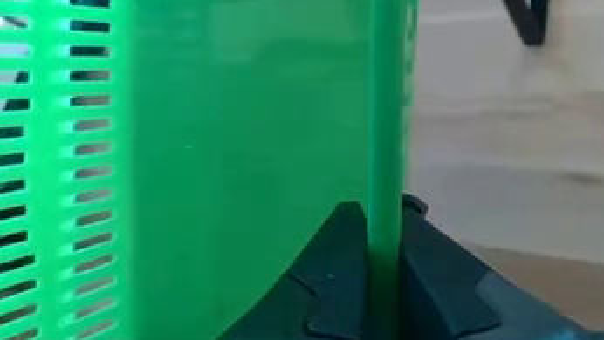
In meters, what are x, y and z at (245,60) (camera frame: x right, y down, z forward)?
(-0.016, -0.032, 0.162)

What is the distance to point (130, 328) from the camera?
0.595ft

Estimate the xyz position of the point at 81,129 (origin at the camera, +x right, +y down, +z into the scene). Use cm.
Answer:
(-6.5, -1.2, 16.7)

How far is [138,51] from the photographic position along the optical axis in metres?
0.172

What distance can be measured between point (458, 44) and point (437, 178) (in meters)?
0.085

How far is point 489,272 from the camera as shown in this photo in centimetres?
7.5

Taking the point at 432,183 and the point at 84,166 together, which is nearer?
the point at 84,166

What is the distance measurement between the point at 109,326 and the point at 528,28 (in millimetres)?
259

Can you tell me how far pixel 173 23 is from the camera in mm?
168

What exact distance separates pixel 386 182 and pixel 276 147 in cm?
7.9

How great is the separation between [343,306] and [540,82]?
276 mm

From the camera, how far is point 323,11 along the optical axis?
0.154 meters

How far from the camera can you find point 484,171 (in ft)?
1.003

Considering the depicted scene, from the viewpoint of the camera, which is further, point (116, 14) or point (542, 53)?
point (542, 53)

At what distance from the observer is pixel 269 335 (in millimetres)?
61

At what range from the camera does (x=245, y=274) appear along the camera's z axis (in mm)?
168

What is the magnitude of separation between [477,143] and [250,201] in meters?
0.187

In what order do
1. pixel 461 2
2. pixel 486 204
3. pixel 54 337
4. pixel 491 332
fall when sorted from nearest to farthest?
pixel 491 332, pixel 54 337, pixel 486 204, pixel 461 2

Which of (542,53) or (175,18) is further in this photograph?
(542,53)

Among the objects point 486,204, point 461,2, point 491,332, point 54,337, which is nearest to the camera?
point 491,332

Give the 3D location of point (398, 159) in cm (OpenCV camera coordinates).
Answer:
(1.5, -0.2, 8.6)

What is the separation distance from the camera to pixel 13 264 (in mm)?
155
